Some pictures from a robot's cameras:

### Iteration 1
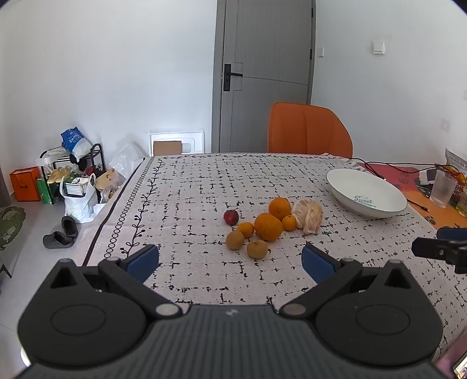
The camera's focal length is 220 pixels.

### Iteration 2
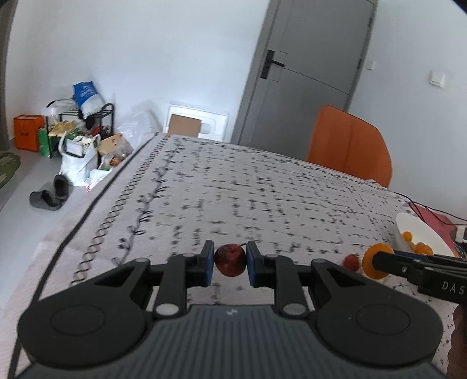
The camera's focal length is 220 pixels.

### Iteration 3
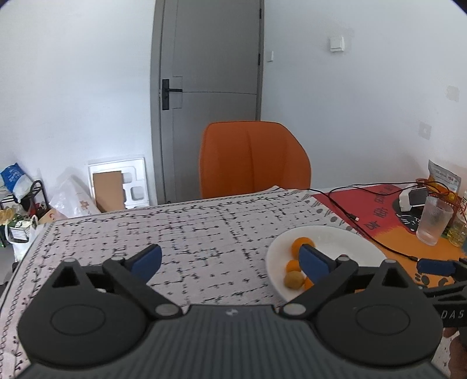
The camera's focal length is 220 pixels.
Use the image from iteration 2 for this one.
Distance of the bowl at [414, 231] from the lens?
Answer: 326 mm
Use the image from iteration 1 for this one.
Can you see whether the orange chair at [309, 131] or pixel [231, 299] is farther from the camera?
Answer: The orange chair at [309, 131]
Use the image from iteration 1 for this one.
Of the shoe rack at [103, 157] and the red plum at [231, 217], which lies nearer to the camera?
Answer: The red plum
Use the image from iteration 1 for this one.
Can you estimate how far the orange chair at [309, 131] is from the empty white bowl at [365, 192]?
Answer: 585 mm
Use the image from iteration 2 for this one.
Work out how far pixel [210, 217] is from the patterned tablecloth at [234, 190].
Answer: 81 mm
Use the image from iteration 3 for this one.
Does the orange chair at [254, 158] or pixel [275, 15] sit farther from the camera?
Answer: Pixel [275, 15]
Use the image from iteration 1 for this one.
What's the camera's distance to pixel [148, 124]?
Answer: 1685 mm
